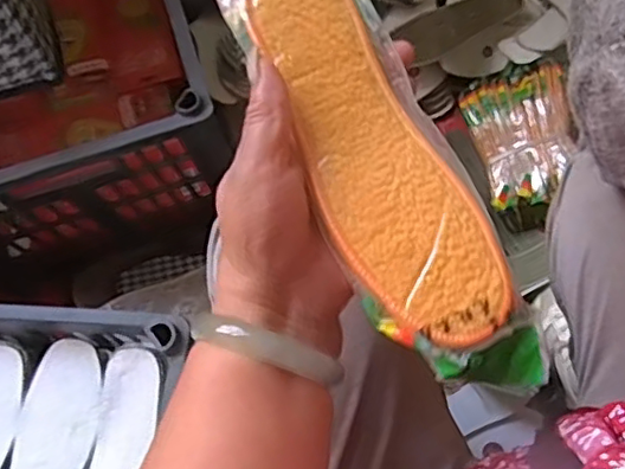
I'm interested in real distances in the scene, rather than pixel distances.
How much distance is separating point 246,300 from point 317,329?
0.121 feet

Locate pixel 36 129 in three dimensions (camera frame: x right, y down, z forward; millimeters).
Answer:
(-350, -134, 946)

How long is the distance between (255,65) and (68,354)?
1.418 feet

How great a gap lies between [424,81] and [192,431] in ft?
2.42

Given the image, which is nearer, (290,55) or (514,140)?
(290,55)

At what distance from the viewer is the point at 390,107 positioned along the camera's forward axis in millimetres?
339

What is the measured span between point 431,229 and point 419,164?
0.111 ft

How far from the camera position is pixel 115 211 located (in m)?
0.82

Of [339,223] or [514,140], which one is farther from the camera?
[514,140]

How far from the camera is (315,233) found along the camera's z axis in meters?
0.32

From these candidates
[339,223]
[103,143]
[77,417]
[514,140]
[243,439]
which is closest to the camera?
[243,439]

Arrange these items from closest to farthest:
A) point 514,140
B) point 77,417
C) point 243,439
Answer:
point 243,439 < point 77,417 < point 514,140

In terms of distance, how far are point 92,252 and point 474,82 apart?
53.0 centimetres

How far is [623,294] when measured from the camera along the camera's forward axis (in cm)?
40.4

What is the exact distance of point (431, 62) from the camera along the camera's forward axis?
0.93m

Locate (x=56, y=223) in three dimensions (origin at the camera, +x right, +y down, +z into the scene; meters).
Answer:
(-0.278, -0.011, 0.806)

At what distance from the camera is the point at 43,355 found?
66.6 centimetres

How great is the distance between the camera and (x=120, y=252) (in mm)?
861

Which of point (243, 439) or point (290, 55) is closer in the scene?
point (243, 439)

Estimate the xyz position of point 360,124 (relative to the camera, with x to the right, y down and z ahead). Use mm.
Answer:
(25, -53, 333)

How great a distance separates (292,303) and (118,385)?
1.187 ft

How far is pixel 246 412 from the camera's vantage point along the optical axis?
0.29 meters

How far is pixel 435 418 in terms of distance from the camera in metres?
0.43
